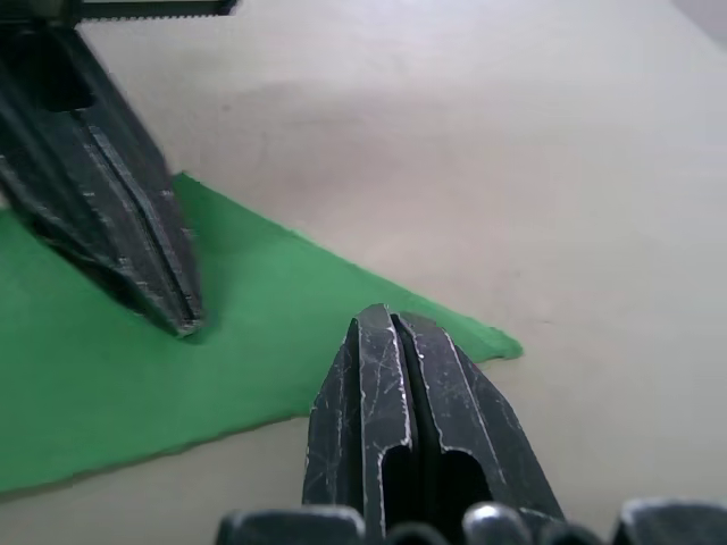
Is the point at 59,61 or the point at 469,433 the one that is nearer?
the point at 469,433

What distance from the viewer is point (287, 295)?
11.8 cm

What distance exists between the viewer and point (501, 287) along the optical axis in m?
0.13

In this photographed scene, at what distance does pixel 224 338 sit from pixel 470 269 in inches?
2.81

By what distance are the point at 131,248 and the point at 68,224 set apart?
0.041 ft

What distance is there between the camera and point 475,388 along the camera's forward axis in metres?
0.07

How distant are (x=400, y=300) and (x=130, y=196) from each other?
0.07 m

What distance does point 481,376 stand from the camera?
0.07m

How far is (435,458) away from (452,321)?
0.205ft

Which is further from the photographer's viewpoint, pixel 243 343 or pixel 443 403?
pixel 243 343

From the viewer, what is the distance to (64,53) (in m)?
0.10

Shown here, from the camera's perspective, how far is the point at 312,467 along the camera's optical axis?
6.1 cm

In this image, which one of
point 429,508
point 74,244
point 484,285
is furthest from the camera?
point 484,285

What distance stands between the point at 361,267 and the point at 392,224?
0.02m

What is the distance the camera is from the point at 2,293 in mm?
111

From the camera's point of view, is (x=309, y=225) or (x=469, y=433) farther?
(x=309, y=225)

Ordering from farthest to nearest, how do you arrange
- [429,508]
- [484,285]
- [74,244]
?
[484,285] > [74,244] > [429,508]

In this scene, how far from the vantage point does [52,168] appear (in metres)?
0.09

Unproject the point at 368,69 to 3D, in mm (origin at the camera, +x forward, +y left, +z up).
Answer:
(197, -2, 89)

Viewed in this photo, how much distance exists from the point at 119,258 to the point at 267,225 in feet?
0.15

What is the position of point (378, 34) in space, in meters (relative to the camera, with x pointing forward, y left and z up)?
(0.215, -0.007, 0.115)

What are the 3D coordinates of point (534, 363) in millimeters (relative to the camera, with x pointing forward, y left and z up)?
(114, -44, -24)

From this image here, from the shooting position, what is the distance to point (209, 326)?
0.11 m
